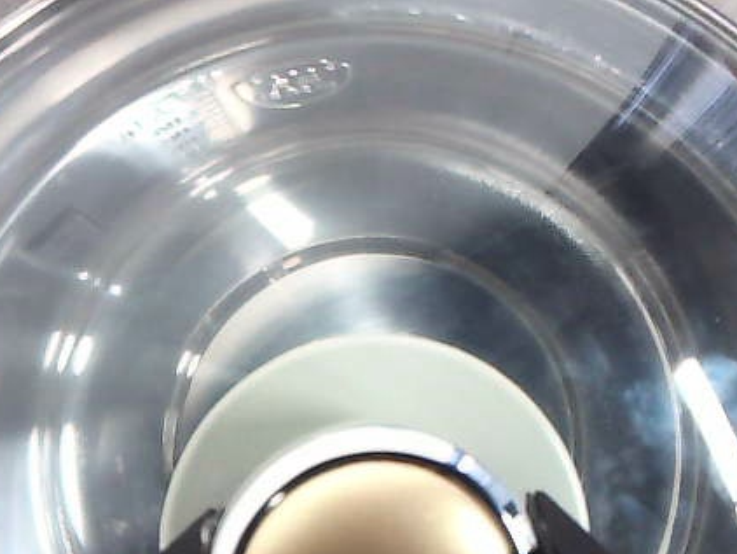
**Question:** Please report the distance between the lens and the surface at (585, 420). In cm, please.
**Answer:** 25.7

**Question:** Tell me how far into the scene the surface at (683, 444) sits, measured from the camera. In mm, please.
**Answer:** 234

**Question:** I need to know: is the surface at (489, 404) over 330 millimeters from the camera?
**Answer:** No.

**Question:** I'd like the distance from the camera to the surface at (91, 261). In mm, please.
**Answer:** 213

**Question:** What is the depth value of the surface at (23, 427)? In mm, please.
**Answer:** 215

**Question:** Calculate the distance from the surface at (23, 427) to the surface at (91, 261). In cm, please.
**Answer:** 4.9

